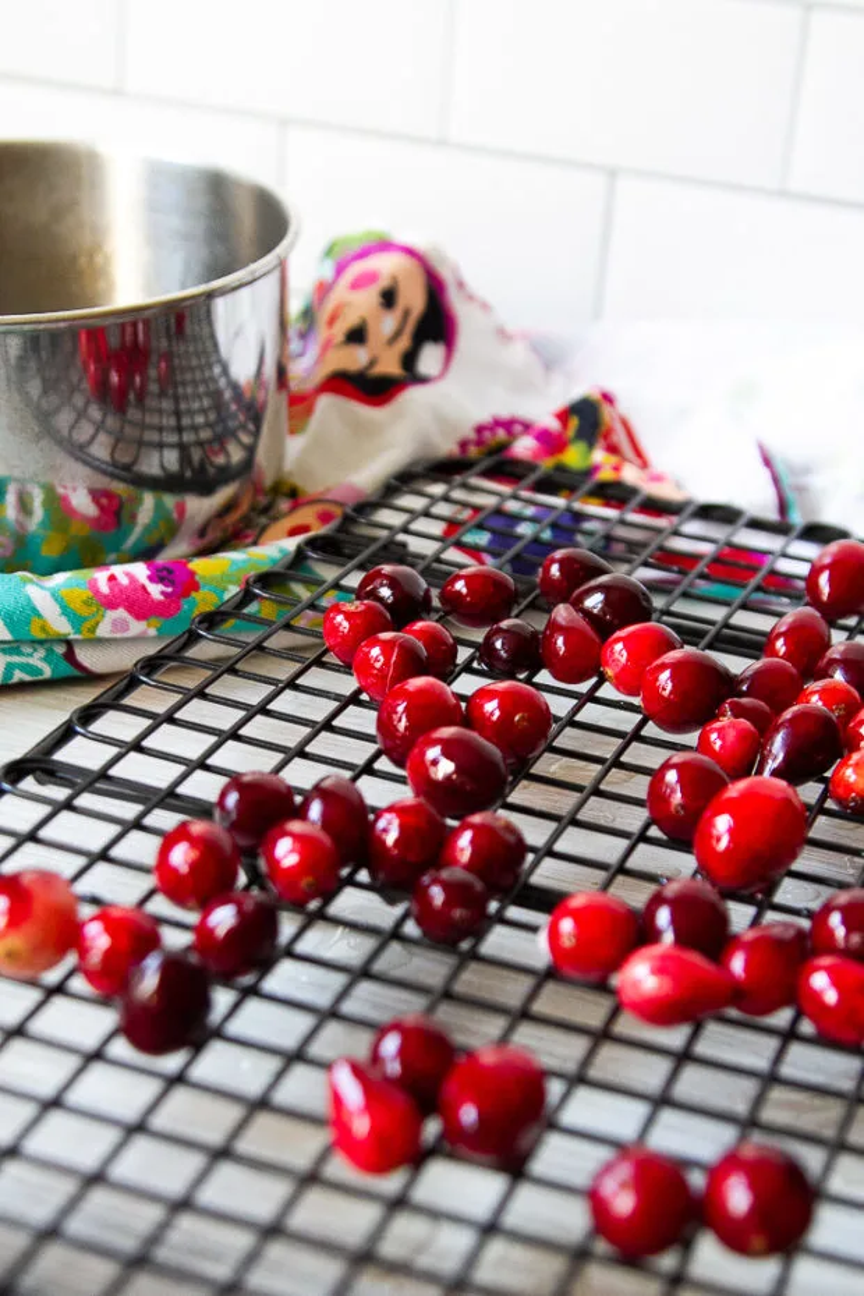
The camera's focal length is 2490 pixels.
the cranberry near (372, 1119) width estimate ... 13 mm
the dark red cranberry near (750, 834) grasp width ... 16 mm
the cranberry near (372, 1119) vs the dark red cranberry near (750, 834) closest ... the cranberry
